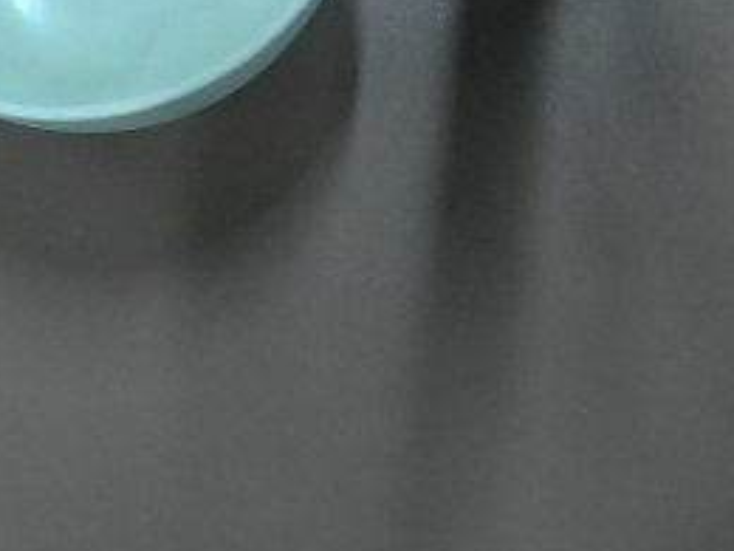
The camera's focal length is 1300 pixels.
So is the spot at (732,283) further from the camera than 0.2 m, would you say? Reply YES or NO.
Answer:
YES
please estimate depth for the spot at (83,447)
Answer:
Maybe 33.5 cm.
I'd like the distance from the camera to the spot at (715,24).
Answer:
That's 34.8 cm.
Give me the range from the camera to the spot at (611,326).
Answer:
Maybe 33.3 cm.
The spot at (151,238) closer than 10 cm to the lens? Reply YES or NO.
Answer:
NO
